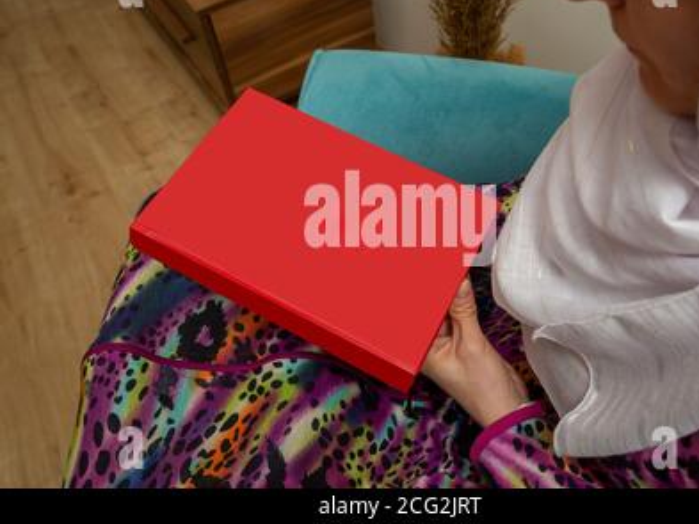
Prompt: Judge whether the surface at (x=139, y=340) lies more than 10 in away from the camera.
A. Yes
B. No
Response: A.

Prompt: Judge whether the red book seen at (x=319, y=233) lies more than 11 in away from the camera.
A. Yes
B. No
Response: A.

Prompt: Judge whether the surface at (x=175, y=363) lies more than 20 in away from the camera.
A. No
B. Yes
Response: B.

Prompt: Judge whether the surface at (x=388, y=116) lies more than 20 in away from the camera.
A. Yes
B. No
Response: A.

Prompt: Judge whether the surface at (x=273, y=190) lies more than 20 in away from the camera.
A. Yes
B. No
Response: A.

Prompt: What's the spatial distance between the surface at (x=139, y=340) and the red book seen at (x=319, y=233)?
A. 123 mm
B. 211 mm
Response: B.

